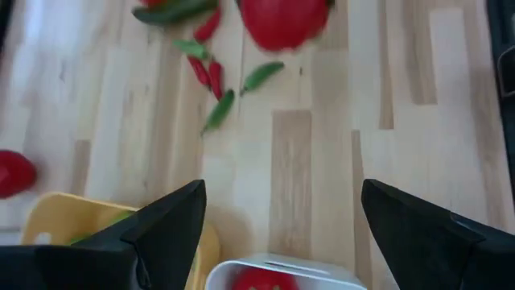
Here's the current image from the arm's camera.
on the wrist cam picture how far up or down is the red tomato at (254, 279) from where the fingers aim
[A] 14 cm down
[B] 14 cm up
A
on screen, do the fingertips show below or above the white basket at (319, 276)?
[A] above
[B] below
A
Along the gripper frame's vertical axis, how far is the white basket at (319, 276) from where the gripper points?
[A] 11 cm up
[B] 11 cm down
B
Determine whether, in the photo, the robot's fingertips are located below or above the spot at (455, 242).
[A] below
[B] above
B
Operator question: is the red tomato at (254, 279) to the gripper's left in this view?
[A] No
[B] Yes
B
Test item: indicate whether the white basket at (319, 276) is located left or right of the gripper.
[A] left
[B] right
B
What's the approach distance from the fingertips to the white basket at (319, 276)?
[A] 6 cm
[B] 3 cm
A
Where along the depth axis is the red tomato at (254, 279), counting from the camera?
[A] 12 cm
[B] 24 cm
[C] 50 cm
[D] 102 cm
B
